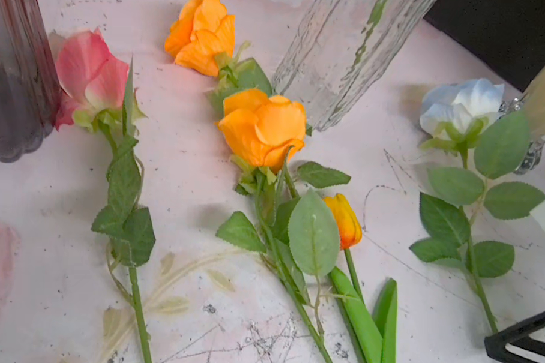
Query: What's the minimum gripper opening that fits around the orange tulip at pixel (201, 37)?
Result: 53 millimetres.
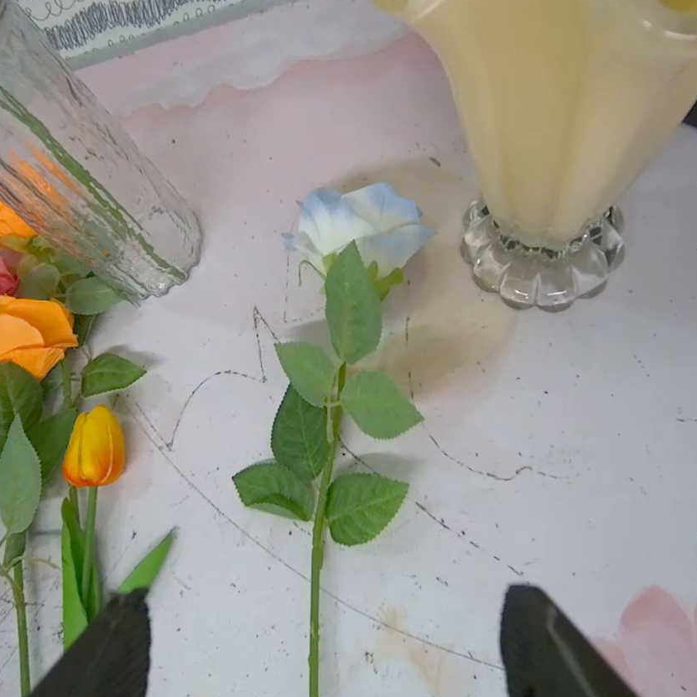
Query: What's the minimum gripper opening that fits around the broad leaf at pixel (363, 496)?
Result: 40 millimetres.
